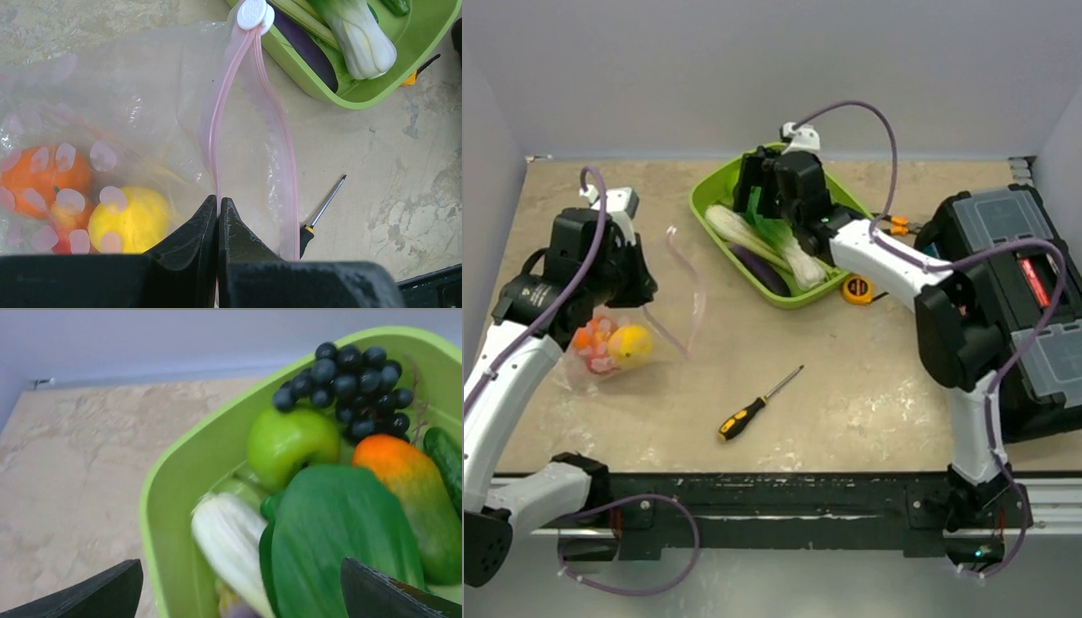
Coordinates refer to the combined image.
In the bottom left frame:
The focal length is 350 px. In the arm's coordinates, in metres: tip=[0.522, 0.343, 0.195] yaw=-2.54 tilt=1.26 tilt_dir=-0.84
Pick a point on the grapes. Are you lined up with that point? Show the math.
Grapes: pixel (347, 372)
Going straight down, the gripper lands at: (286, 597)
Offset right in the image ≈ 0.060 m
Offset up in the image ≈ 0.155 m
Image right, in the arm's axes = (cos(yaw), sin(yaw)) = (cos(-2.54), sin(-2.54)) = (-0.824, -0.566)
Image up, in the arm's axes = (-sin(yaw), cos(yaw)) = (0.566, -0.824)
Move = offset right · image right + offset up · image up = 0.060 · (-0.824, -0.566) + 0.155 · (0.566, -0.824) = (0.038, -0.162) m
Goal = tip + move = (0.522, 0.343) + (0.038, -0.162) = (0.560, 0.181) m
Length of the move = √(0.038² + (-0.162)²) = 0.166 m
Lined up (within 0.02 m)? 0.166 ≥ 0.02, so no
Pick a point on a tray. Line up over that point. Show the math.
Tray: pixel (166, 493)
Going straight down, the gripper lands at: (286, 597)
Offset right in the image ≈ -0.109 m
Offset up in the image ≈ 0.101 m
Image right, in the arm's axes = (cos(yaw), sin(yaw)) = (cos(-2.54), sin(-2.54)) = (-0.824, -0.566)
Image up, in the arm's axes = (-sin(yaw), cos(yaw)) = (0.566, -0.824)
Move = offset right · image right + offset up · image up = -0.109 · (-0.824, -0.566) + 0.101 · (0.566, -0.824) = (0.147, -0.022) m
Goal = tip + move = (0.522, 0.343) + (0.147, -0.022) = (0.669, 0.321) m
Length of the move = √(0.147² + (-0.022)²) = 0.149 m
Already lined up (within 0.02 m)? 0.149 ≥ 0.02, so no
